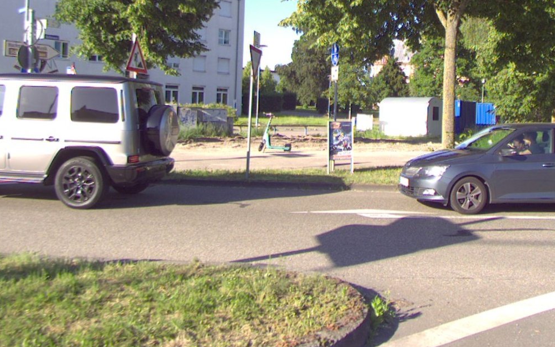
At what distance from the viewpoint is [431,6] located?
47.2ft

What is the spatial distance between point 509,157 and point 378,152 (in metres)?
9.74

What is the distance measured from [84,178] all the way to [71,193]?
0.96 ft

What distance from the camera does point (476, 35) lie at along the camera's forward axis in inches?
1186

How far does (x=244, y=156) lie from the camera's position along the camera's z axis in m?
16.2

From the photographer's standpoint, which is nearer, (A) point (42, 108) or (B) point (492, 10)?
(A) point (42, 108)

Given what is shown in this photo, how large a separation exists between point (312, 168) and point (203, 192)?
4.10 metres

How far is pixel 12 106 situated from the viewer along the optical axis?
854 centimetres

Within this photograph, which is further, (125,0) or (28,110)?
(125,0)

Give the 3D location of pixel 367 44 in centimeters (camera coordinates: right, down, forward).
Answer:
(251, -342, 1494)

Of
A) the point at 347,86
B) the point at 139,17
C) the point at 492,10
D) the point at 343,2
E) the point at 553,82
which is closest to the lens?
the point at 343,2

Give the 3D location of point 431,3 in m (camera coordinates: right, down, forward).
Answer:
(4.22, -4.46, 14.55)

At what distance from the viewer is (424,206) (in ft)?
29.6

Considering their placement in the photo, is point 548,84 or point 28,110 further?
point 548,84

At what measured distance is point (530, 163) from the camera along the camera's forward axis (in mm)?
8527

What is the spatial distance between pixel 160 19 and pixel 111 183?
1155 cm

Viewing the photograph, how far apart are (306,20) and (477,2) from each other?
15.2 ft

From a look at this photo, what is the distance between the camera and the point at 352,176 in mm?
11706

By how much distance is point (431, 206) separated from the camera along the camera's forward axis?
29.3 feet

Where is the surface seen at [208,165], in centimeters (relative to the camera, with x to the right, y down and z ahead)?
(-171, -21, 1402)

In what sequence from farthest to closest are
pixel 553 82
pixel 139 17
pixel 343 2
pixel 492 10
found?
1. pixel 553 82
2. pixel 139 17
3. pixel 492 10
4. pixel 343 2

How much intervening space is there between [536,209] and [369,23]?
6.02 meters

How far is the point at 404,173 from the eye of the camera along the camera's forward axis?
9390 millimetres
